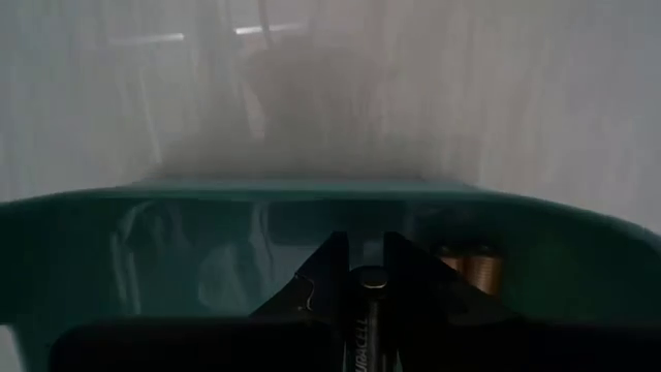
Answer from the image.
Need the closer of the dark battery located at <367, 311> and the surface at <98, 147> to the camera.
the dark battery located at <367, 311>

Kindly provide the distance between the dark battery located at <367, 311> and the surface at <237, 107>. Roughly is fine. Spell it out.
seventy-three millimetres

What distance is there between the surface at <535, 227> and the surface at <509, 118>? Roughly is fine. Spell it out.
thirty-seven millimetres

how about the surface at <229, 279>, is it farther than 200 millimetres from the camera
no

From the surface at <300, 59>, how far is the surface at <98, 147>? Roughly is fine. Spell it out.
seventy-three millimetres

